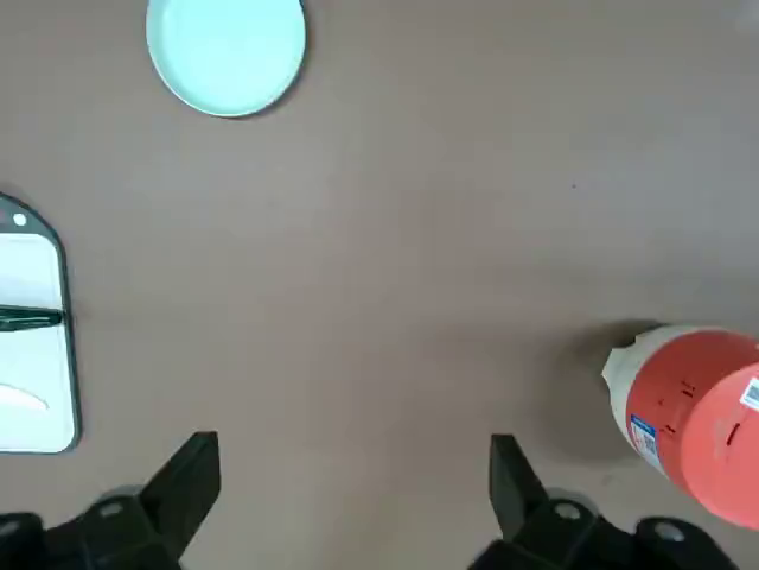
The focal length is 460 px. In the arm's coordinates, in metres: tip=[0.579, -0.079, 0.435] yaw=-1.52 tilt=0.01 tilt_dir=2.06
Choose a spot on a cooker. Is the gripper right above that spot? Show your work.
Cooker: pixel (693, 415)
Spot straight below the gripper: (385, 285)
Offset right in the picture ≈ 0.288 m
Offset up in the picture ≈ -0.098 m
Picture right, in the arm's axes = (cos(yaw), sin(yaw)) = (cos(-1.52), sin(-1.52)) = (0.051, -0.999)
Picture up, in the arm's axes = (-sin(yaw), cos(yaw)) = (0.999, 0.051)
Move = offset right * picture right + offset up * picture up = 0.288 * (0.051, -0.999) + (-0.098) * (0.999, 0.051) = (-0.083, -0.293) m
New position = tip + move = (0.579, -0.079) + (-0.083, -0.293) = (0.496, -0.372) m
Distance to move = sqrt((-0.083)^2 + (-0.293)^2) = 0.305 m
Lined up (within 0.02 m)? 0.305 >= 0.02, so no
